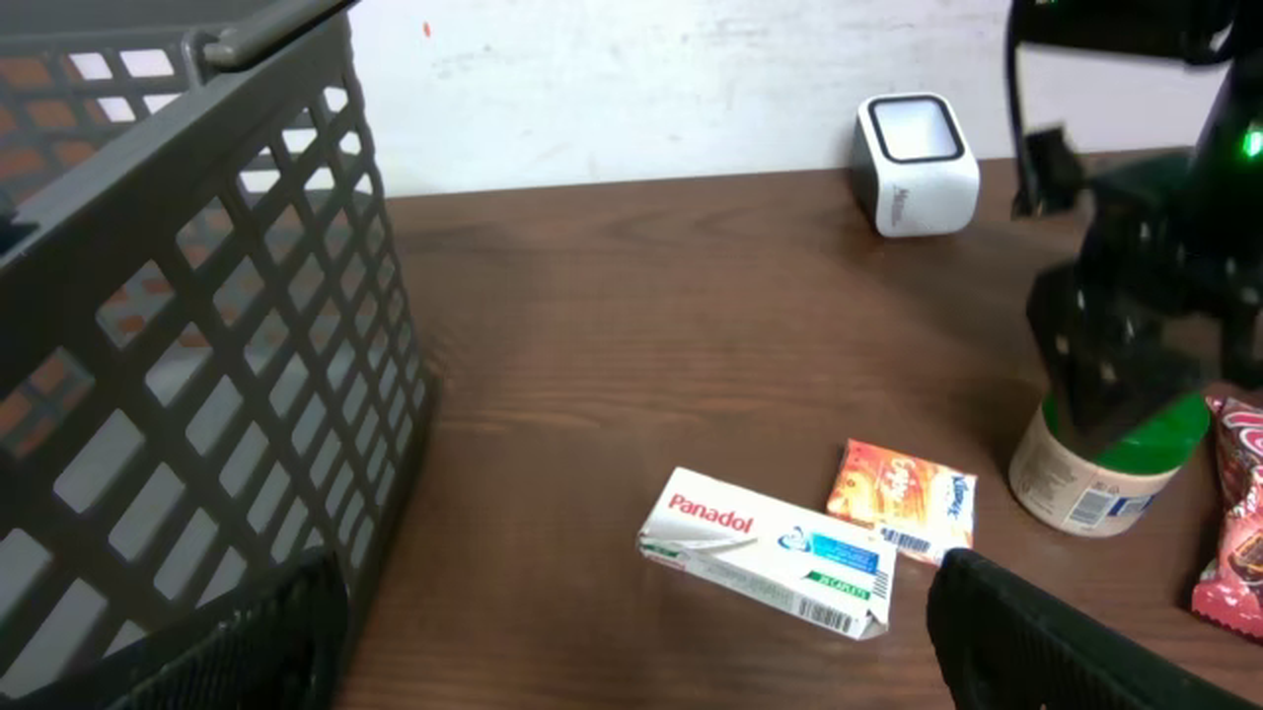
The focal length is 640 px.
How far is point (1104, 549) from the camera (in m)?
0.349
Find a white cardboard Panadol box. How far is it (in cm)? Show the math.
Position in the image: (786, 555)
Opposite edges: (655, 507), (889, 595)
Size in the image = sqrt((889 - 655)^2 + (595 - 507)^2) = 250 px
Actual size ≈ 12.6 cm
Depth = focal length * actual size / size in the image = 640 * 12.6 / 250 = 32.3 cm
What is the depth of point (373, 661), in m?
0.327
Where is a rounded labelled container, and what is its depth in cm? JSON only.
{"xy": [1090, 496], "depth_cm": 32.9}
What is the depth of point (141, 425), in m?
0.172
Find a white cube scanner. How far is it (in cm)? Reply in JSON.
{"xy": [914, 166], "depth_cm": 53.5}
